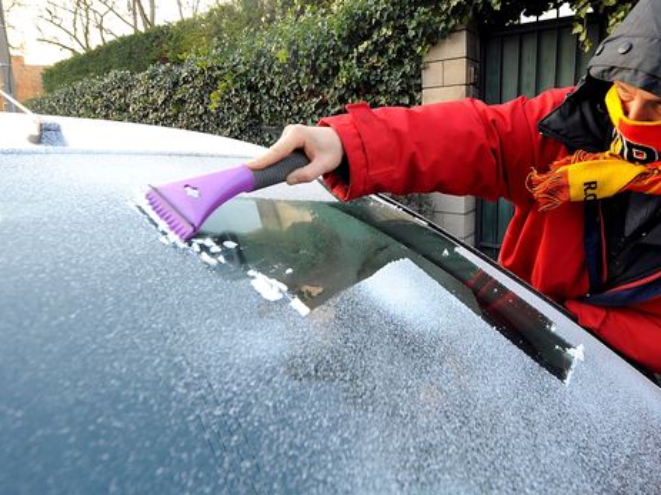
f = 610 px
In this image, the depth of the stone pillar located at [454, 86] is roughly 464.9 centimeters.
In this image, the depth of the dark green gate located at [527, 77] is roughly 473.2 centimeters.
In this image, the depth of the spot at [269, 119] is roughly 594.4 centimeters.
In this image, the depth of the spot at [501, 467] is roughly 99.6 centimeters.
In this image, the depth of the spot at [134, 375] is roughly 93.0 centimeters.
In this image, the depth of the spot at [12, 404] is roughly 85.1 centimeters.
